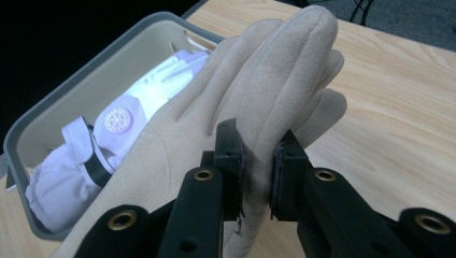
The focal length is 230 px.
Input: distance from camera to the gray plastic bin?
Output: 11.8 inches.
